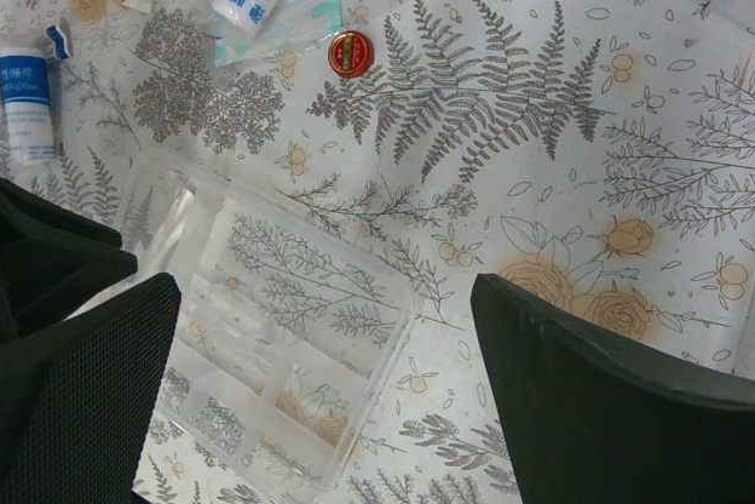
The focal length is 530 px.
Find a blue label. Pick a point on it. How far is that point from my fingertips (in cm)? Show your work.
Where the fingertips would meet: at (325, 284), depth ≈ 14.9 cm
Blue label: at (22, 70), depth ≈ 37.3 cm
Ahead = object depth − fingertip depth = 37.3 − 14.9 = 22.4 cm
Right of the fingertips ≈ -21.9 cm
Down from the fingertips ≈ -12.5 cm
Straight-line distance = √(ahead² + right² + down²) = √(22.4² + (-21.9)² + (-12.5)²) = 33.7 cm
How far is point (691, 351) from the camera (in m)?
0.242
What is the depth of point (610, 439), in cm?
7.9
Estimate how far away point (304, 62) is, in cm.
31.7
